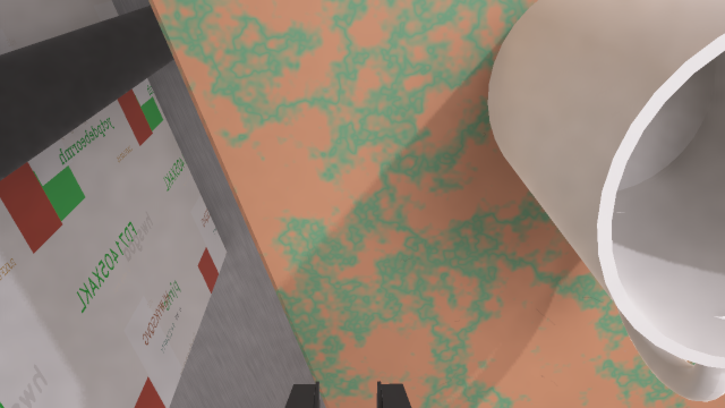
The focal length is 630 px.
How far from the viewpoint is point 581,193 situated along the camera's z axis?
14.0 cm

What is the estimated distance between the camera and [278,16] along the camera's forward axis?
0.711 feet

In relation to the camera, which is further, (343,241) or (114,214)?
(114,214)

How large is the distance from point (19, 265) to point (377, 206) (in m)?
0.488

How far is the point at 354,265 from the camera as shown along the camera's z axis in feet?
0.836

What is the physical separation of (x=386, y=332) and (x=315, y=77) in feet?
0.367

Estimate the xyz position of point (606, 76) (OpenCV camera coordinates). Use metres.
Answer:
(0.055, -0.029, 0.142)

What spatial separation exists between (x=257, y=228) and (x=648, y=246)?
14.0 centimetres

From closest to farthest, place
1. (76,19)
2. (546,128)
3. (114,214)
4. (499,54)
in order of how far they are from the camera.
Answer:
(546,128), (499,54), (114,214), (76,19)

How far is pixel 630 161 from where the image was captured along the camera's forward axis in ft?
0.777

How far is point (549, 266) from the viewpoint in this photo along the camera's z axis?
258mm

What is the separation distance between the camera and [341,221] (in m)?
0.247

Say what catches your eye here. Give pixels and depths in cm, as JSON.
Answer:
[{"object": "mug", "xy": [672, 183], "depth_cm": 22.8}]

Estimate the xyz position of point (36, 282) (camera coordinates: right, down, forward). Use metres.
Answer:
(-0.319, 0.077, 0.616)

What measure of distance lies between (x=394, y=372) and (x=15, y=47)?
2.094ft

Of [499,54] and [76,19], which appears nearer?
[499,54]

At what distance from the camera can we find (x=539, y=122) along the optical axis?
170 mm

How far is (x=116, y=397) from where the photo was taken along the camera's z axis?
0.689m
